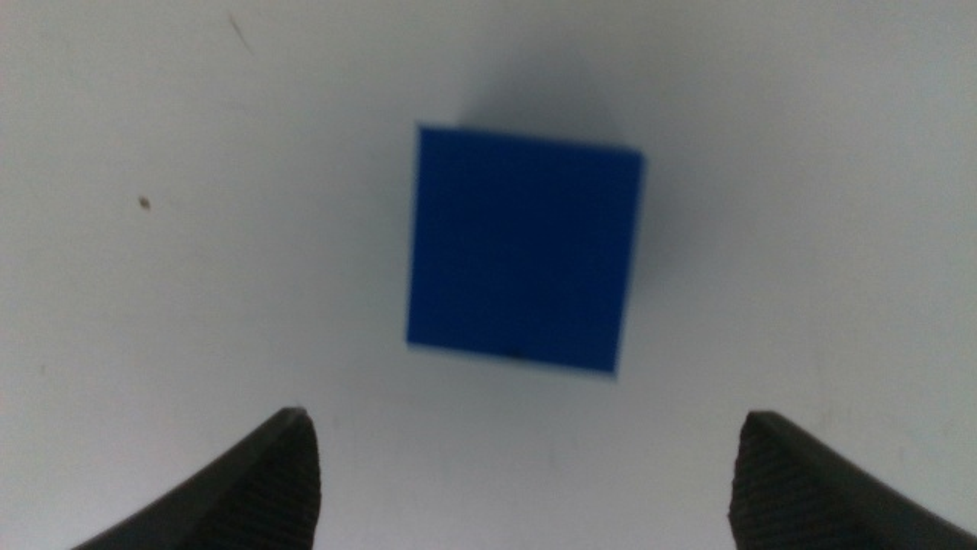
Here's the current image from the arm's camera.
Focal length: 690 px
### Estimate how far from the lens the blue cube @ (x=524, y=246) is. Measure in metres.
0.155 metres

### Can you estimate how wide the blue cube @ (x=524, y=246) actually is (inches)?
1.9 inches

